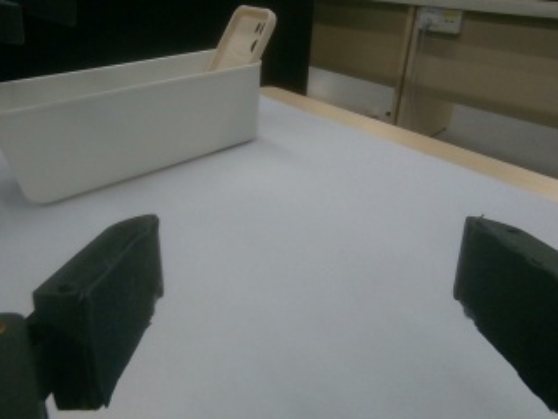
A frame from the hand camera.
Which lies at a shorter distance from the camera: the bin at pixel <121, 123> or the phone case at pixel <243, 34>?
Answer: the bin
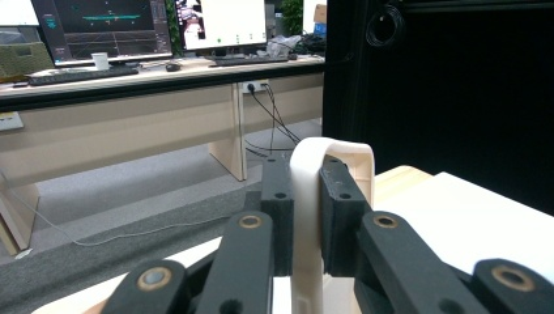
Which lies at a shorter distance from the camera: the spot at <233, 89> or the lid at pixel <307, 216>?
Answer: the lid at pixel <307, 216>
